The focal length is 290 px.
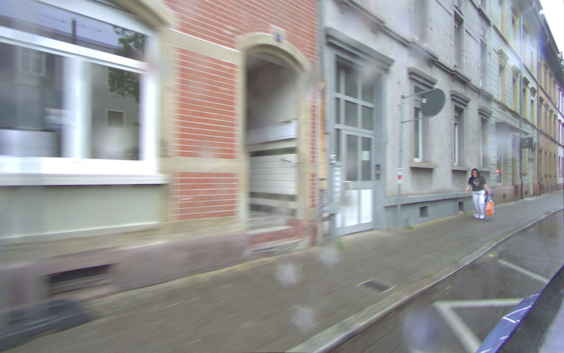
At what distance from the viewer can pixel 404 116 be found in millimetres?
7700

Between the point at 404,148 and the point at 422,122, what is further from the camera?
the point at 422,122

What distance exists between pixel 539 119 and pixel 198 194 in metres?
26.0

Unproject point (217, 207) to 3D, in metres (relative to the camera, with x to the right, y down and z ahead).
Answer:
(-0.84, 0.46, 4.05)

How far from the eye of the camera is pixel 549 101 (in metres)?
23.5

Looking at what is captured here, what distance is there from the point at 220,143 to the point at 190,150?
477 mm

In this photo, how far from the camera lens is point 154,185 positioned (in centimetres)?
354

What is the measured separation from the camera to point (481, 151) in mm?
11990

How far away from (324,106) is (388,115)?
8.16ft

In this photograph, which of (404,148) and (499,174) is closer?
(404,148)

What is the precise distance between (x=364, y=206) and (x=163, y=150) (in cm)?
476

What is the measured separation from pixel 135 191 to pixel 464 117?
1154cm

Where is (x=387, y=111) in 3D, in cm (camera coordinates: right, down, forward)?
(263, -143, 703)

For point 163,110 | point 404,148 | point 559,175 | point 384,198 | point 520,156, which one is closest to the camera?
point 163,110

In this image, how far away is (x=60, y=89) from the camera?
675 centimetres

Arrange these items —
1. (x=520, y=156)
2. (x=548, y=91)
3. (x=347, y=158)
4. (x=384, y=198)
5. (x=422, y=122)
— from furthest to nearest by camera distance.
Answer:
1. (x=548, y=91)
2. (x=520, y=156)
3. (x=422, y=122)
4. (x=384, y=198)
5. (x=347, y=158)

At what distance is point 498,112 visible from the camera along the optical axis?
44.9 ft

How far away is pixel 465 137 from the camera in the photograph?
1078cm

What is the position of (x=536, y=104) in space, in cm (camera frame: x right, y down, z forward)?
(1801, -461, 2037)

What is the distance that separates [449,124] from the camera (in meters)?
9.76

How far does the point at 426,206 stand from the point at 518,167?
12.4 m

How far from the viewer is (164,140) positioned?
3677 millimetres

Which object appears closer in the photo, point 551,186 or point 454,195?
point 454,195
